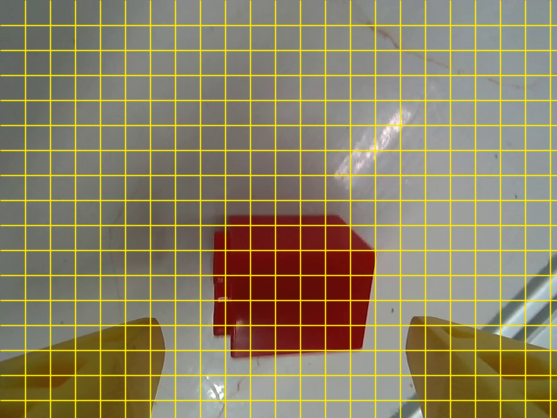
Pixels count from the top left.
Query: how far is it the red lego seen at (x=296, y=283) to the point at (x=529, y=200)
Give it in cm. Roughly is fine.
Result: 10 centimeters.
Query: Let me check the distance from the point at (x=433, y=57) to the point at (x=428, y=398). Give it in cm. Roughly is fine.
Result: 10 centimeters.
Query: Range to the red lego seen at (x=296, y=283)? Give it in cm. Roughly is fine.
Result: 9 centimeters.
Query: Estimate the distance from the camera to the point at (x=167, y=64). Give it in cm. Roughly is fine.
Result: 10 centimeters.
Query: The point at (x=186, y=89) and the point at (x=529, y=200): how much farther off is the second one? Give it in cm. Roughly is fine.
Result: 3 centimeters.
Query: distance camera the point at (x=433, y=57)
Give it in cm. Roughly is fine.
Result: 11 centimeters.
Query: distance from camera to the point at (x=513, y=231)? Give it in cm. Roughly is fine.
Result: 13 centimeters.
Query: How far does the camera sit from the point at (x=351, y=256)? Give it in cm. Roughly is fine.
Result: 9 centimeters.
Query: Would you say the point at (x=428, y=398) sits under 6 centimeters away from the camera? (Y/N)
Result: N.
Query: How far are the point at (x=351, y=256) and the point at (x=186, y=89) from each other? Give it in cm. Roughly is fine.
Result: 7 centimeters.
